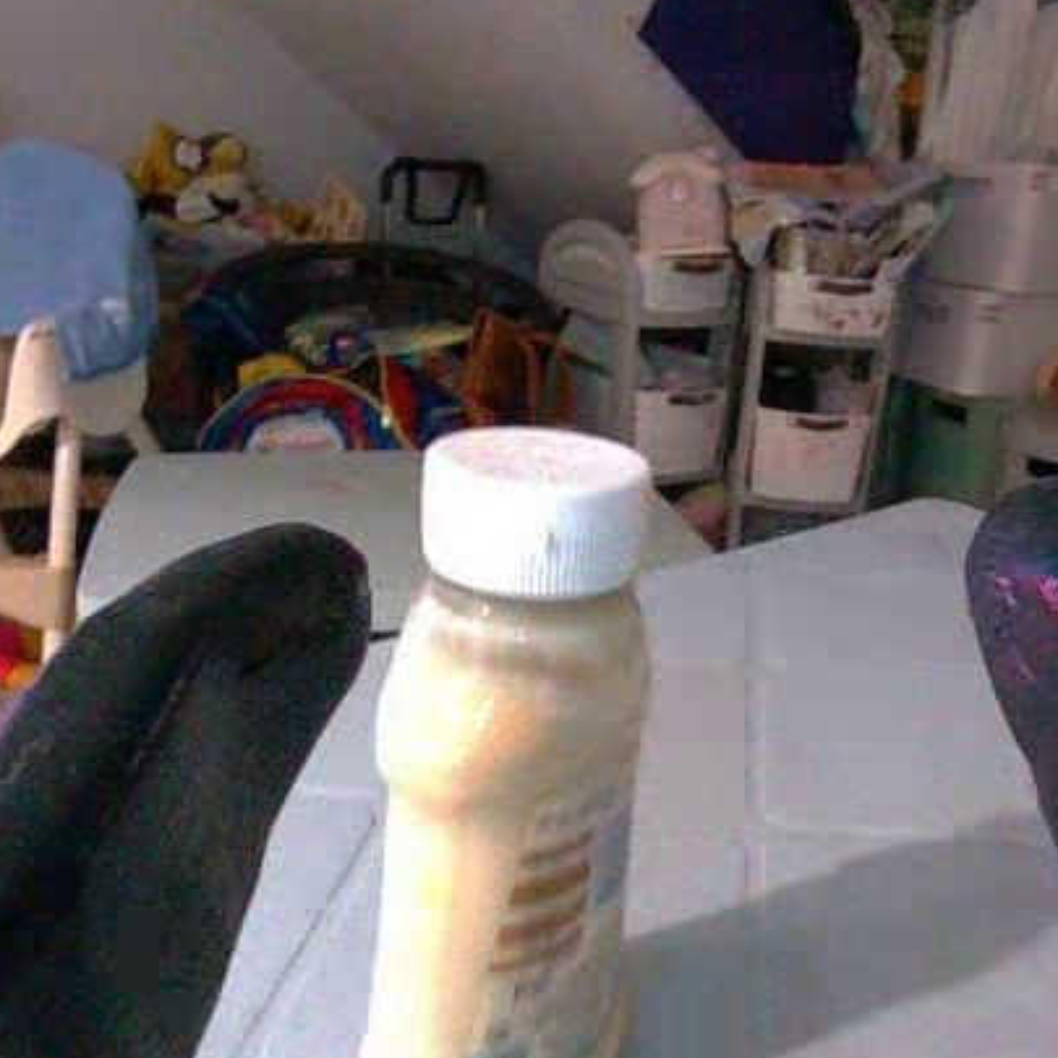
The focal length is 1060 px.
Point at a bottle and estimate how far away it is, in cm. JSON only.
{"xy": [508, 795], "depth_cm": 17.2}
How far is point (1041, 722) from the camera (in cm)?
8.7
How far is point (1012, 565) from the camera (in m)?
0.090
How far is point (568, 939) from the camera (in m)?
0.188
